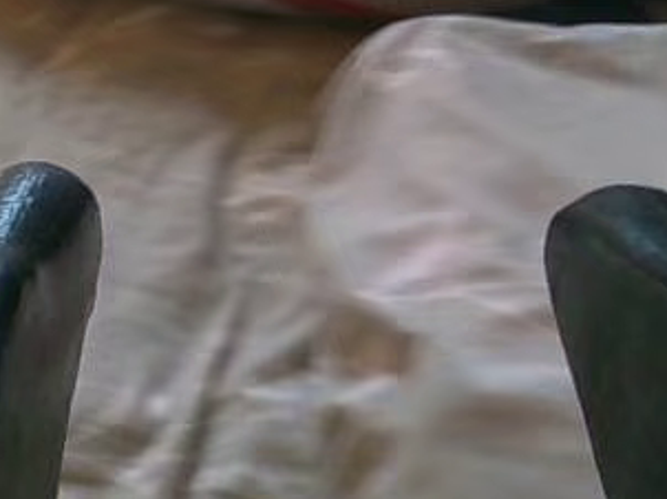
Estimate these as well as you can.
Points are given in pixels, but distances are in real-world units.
the spot at pixel (x=453, y=299) → the spot at pixel (x=621, y=155) length: 0.15 m.
Distance (the spot at pixel (x=623, y=312), the spot at pixel (x=107, y=93)): 0.58 m.
closest between the spot at pixel (x=453, y=299) and the spot at pixel (x=58, y=102): The spot at pixel (x=453, y=299).
depth reading for the spot at pixel (x=107, y=93): 0.63 m.
depth reading for the spot at pixel (x=69, y=18): 0.69 m.
the spot at pixel (x=623, y=312) z distance from camera: 0.09 m.
measured depth of the spot at pixel (x=621, y=155): 0.49 m.
